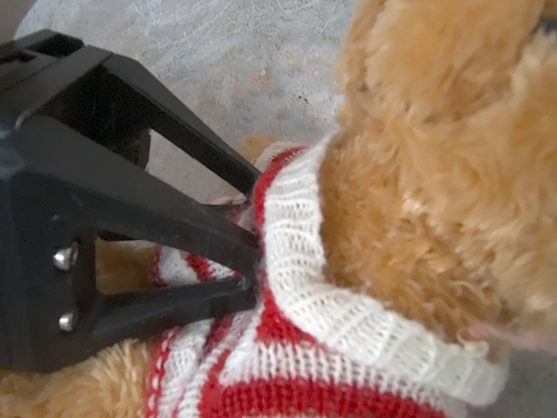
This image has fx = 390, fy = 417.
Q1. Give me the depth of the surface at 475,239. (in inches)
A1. 3.1 in

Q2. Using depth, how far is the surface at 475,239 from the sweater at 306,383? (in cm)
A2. 4.5 cm

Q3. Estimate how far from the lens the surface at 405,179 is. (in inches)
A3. 3.4 in

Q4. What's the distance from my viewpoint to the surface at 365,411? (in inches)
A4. 3.0 in

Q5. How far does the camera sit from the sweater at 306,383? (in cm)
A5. 7.8 cm

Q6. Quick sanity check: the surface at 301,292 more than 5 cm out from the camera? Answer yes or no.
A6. yes

